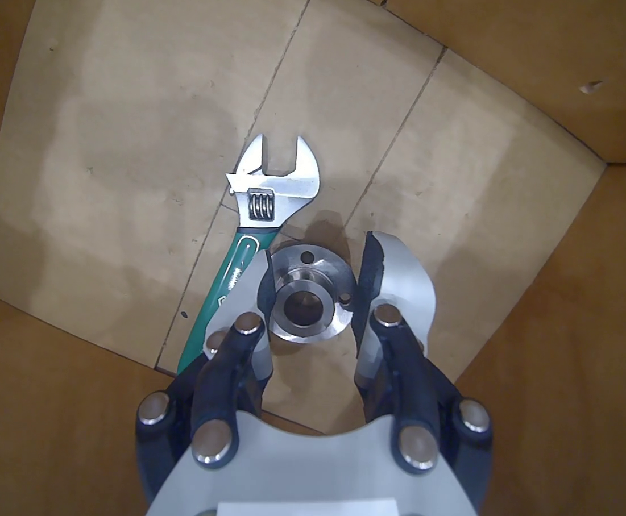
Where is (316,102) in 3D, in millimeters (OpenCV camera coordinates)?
(1, -71, 120)

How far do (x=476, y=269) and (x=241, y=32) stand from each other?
0.539ft

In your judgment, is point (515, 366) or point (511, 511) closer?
point (511, 511)

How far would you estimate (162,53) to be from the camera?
0.367 feet

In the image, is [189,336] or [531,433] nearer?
[531,433]

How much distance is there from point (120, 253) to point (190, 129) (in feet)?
0.24

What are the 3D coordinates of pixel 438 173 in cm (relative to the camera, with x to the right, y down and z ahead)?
(6.2, -4.3, 13.2)

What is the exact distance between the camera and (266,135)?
0.408 feet

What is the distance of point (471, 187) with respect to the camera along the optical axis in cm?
13.4

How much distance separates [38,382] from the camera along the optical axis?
0.410 feet

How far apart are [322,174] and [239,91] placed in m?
0.05

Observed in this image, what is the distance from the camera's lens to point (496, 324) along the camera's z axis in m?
0.16

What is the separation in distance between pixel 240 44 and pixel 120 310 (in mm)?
148

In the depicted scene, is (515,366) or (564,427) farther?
(515,366)

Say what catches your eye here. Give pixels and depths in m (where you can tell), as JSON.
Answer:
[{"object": "wrench", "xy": [269, 194], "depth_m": 0.131}, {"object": "shiny metal ring", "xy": [306, 302]}]

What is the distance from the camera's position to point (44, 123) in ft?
0.39

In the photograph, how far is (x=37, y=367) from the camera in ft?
0.43

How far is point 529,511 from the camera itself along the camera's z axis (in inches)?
3.94
